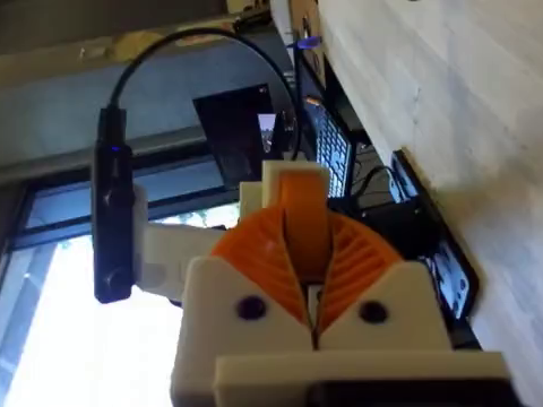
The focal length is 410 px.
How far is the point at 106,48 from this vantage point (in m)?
3.10

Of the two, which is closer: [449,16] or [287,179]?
[287,179]

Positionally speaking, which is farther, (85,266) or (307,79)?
(85,266)

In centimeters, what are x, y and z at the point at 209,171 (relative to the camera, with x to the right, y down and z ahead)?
(-47.7, -25.4, 329.0)

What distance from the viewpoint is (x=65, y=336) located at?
277.8 centimetres

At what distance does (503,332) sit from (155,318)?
2.69 m

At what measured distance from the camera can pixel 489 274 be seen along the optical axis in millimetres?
334

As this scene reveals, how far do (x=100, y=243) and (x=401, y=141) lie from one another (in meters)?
0.34

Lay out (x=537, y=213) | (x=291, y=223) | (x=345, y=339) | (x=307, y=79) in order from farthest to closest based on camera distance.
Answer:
(x=307, y=79)
(x=537, y=213)
(x=291, y=223)
(x=345, y=339)

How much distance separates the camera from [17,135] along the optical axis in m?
3.17

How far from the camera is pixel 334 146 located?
0.86 metres

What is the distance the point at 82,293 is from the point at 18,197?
3.057 feet

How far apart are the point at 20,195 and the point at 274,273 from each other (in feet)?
11.83

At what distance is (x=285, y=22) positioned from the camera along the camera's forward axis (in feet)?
7.29

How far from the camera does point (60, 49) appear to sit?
3.16 meters

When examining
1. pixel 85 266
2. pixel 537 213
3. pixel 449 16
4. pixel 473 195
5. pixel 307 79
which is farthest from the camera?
pixel 85 266

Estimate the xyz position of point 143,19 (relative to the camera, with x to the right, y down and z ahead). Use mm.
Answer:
(-1017, -1470, 3376)

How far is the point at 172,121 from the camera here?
3.40 metres

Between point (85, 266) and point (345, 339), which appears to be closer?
point (345, 339)

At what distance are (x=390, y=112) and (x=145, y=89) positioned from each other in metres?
3.04

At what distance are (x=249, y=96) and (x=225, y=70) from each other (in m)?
1.32

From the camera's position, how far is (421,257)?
446 mm

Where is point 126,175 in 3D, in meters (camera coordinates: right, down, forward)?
(-0.106, -0.021, 0.315)
